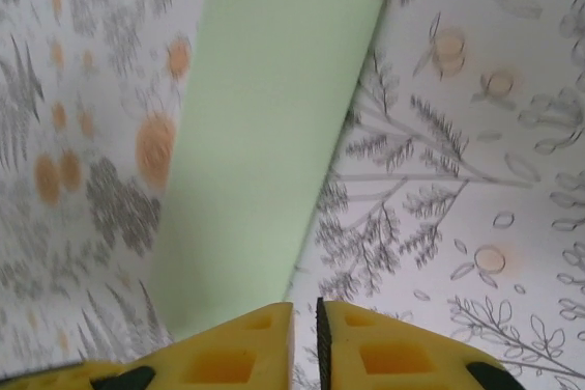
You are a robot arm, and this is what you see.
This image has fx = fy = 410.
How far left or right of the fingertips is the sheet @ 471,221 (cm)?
right: 5.4 centimeters
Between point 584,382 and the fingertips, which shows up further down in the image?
point 584,382
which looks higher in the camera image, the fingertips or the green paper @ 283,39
the green paper @ 283,39
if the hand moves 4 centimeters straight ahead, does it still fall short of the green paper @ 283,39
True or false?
true
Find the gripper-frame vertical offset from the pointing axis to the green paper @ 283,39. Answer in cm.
up: 4.8 centimeters
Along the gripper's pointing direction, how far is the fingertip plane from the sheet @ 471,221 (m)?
around 0.041 meters
